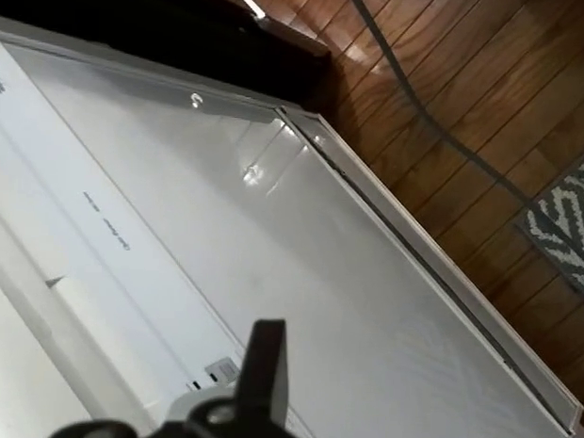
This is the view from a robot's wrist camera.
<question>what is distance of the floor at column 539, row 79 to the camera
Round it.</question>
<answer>110 cm</answer>
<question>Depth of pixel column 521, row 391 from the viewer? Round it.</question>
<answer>84 cm</answer>
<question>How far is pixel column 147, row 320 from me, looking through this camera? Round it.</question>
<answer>43 cm</answer>
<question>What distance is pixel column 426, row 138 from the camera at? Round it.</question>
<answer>119 cm</answer>
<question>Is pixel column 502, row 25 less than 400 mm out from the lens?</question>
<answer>nope</answer>
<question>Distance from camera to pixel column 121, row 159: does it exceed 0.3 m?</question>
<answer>yep</answer>
